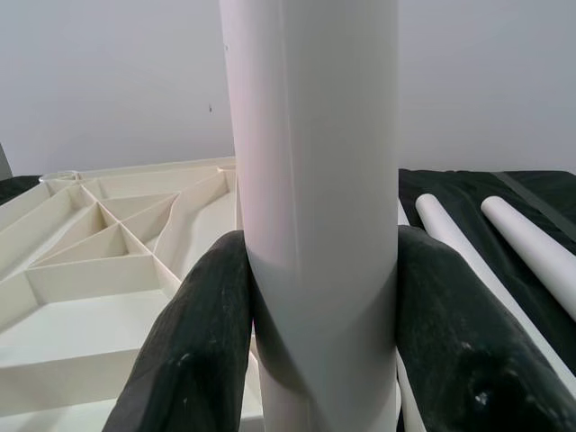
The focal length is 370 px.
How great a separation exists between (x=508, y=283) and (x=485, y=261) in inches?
1.64

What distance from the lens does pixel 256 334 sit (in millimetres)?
83

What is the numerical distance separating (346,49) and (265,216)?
33 millimetres

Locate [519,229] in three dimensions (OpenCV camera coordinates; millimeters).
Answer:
(225, 18, 348)

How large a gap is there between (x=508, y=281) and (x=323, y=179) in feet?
0.998

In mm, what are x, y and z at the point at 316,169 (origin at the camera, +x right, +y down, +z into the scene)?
(5, -8, 66)

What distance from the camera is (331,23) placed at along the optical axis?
0.061 metres

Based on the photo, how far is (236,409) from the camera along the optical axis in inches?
2.50

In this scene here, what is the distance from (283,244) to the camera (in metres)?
0.071

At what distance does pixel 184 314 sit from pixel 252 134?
3.5 centimetres

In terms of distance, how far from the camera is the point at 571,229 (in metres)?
0.410

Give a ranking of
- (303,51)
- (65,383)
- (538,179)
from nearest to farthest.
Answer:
(303,51) → (65,383) → (538,179)

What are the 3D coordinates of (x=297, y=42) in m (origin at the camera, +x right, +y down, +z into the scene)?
(0.002, -0.029, 0.062)

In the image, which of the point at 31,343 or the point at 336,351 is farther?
the point at 31,343

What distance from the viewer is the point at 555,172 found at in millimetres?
537

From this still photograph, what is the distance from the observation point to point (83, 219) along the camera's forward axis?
396mm

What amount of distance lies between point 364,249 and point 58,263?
1.092 feet

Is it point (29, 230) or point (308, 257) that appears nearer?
point (308, 257)

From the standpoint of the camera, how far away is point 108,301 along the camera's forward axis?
300 mm

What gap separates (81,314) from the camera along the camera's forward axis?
0.287 metres

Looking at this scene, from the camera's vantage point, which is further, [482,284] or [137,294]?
[137,294]

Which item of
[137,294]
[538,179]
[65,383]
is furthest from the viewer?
[538,179]

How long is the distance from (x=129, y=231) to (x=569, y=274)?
1.251 ft
